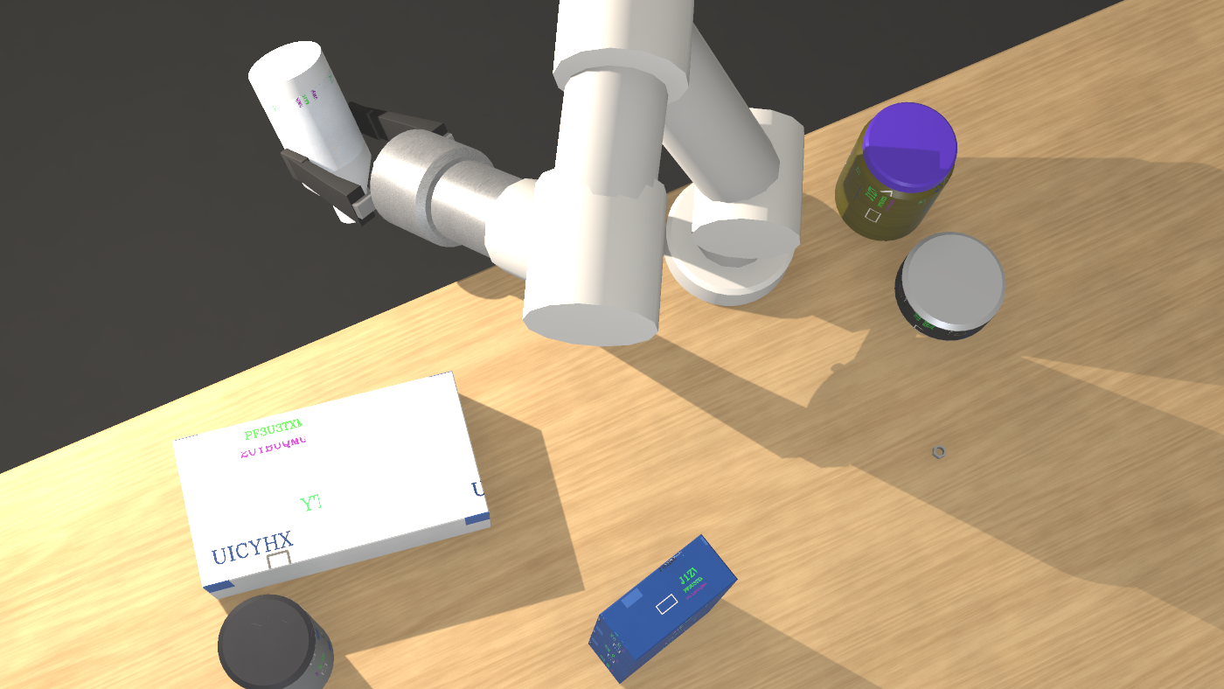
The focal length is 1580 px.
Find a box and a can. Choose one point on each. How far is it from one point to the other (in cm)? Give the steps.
Box: at (330, 485), depth ≈ 116.5 cm
Can: at (274, 645), depth ≈ 106.9 cm
Gap across the image ≈ 10.2 cm
Depth gap = 116.5 − 106.9 = 9.6 cm
Distance = √(gap across the image² + depth gap²) = √(10.2² + 9.6²) = 14.0 cm
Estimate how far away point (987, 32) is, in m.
2.073
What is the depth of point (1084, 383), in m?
1.287
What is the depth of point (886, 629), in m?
1.218
